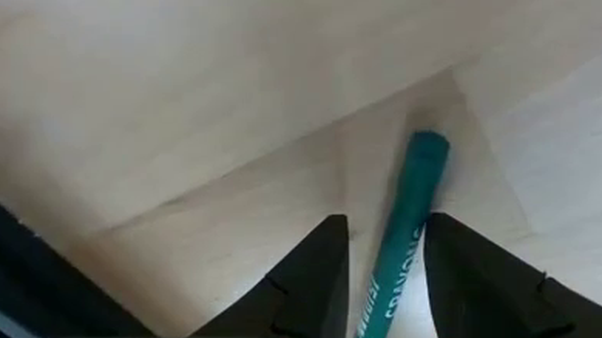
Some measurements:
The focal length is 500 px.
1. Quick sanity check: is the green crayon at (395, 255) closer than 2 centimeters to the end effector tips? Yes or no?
yes
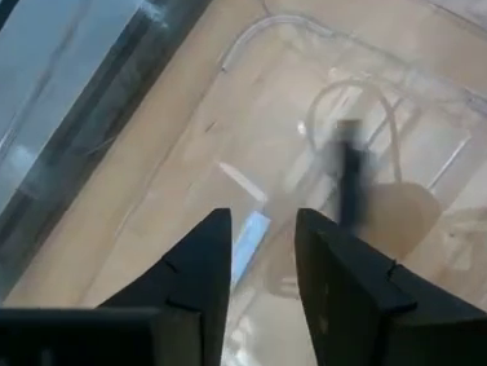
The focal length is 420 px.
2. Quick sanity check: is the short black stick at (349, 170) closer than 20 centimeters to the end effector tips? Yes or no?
yes
